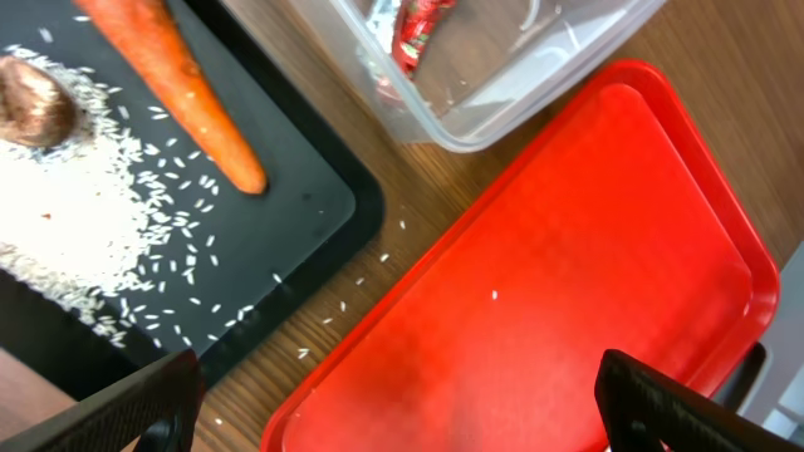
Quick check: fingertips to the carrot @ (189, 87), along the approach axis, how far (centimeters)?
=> Around 14.6 centimeters
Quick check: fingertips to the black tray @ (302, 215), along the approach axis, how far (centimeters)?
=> Around 16.3 centimeters
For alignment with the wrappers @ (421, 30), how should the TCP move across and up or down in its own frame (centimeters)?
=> 1.2 centimeters to the right, then 7.1 centimeters up
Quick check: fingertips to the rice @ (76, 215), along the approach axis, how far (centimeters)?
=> Around 12.9 centimeters
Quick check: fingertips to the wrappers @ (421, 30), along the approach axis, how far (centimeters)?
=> Around 21.1 centimeters
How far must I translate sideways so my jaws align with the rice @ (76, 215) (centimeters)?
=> 17.8 centimeters to the left
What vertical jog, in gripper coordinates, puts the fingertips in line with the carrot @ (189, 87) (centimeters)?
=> 4.5 centimeters up
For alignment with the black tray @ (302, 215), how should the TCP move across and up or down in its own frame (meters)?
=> 0.063 meters to the left, then 0.034 meters down
